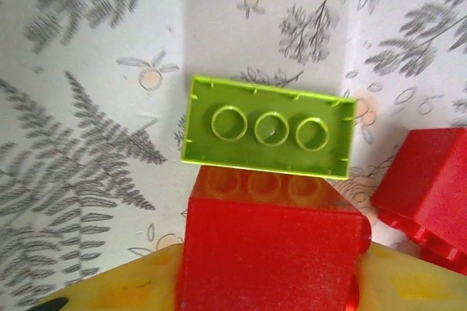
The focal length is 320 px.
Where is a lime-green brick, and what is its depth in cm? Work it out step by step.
Location: (243, 126)
Opposite edges: (187, 118), (351, 138)
Size in the image = √((351 − 187)² + (138 − 118)²) = 165 px
True size ≈ 6.3 cm
Depth = focal length × true size ÷ size in the image = 320 × 6.3 ÷ 165 = 12.2 cm
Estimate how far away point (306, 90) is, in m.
0.135
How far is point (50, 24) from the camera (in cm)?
11.9
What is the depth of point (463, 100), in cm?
14.6
